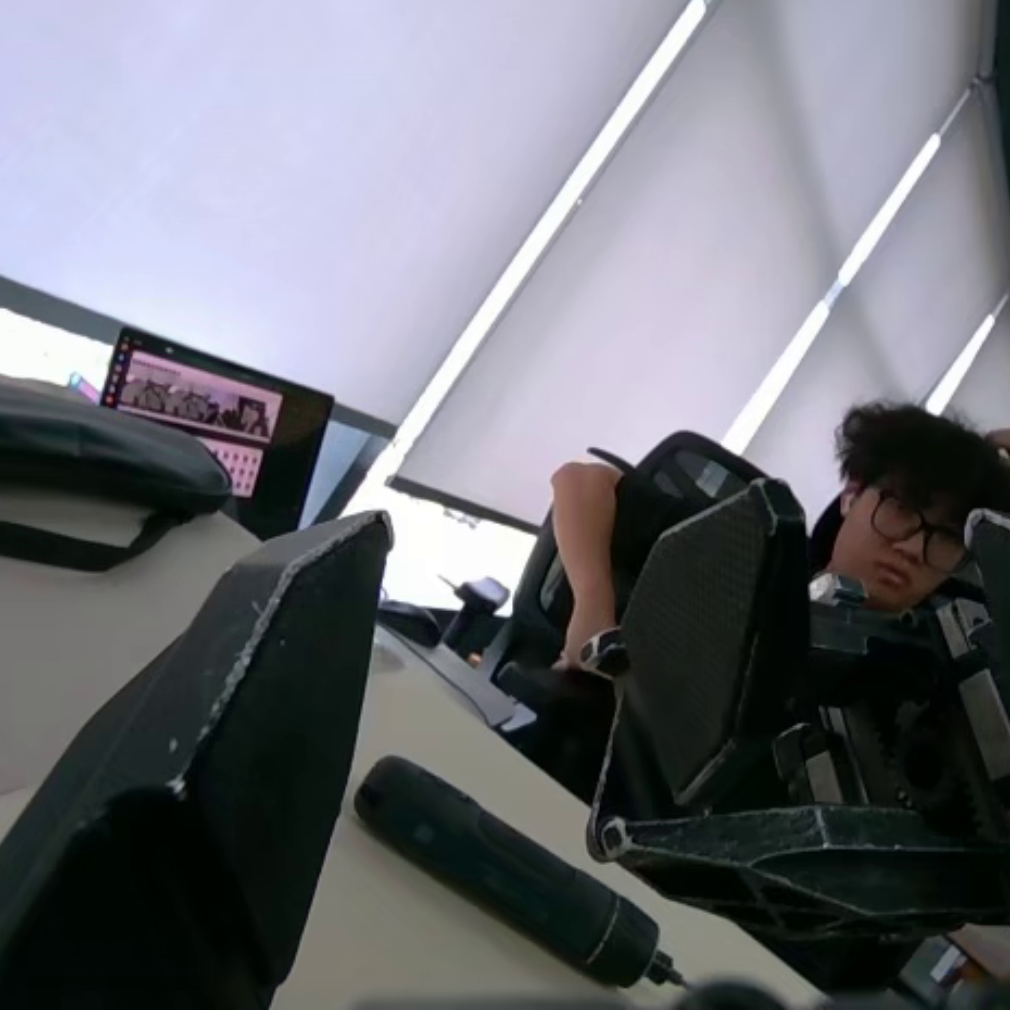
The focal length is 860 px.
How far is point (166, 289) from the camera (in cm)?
96.7
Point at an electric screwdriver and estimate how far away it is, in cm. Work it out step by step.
Position in the image: (496, 869)
Edge pixels: (365, 780), (666, 976)
Size in the image = √((666 − 365)² + (976 − 780)²) = 359 px
Physical size ≈ 19.9 cm
Depth = focal length × physical size ÷ size in the image = 860 × 19.9 ÷ 359 = 47.7 cm
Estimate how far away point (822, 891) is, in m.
0.121
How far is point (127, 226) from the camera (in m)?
0.893
